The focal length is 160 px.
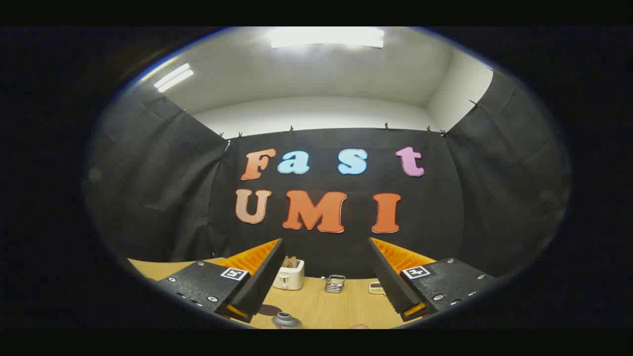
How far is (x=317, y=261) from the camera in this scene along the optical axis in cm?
94.4

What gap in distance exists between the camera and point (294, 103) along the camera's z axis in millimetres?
1913

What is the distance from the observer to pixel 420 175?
1031mm

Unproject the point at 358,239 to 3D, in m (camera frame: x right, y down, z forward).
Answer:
(0.237, 0.400, 0.954)

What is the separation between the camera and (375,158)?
112.0cm

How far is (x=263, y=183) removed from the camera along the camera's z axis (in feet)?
3.913

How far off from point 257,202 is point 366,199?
787mm

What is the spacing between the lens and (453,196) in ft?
3.056

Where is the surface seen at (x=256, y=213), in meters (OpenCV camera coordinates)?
(-0.480, 0.250, 1.124)

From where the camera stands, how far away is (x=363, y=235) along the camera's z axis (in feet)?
3.140

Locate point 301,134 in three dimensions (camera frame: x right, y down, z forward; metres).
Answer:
(-0.163, -0.484, 1.293)

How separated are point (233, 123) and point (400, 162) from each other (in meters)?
2.092

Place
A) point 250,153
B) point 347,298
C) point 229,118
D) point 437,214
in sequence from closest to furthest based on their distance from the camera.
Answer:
point 347,298 → point 437,214 → point 250,153 → point 229,118

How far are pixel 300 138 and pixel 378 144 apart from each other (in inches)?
24.75

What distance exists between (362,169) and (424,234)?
0.684 metres

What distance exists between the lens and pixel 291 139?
4.237ft

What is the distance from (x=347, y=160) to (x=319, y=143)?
28.8 cm

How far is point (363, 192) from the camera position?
41.37 inches

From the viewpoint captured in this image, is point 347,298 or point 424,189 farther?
point 424,189

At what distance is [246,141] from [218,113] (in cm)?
139.7

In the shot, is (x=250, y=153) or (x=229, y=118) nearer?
(x=250, y=153)

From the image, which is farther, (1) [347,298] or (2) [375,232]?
(2) [375,232]

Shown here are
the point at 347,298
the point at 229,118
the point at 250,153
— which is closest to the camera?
the point at 347,298
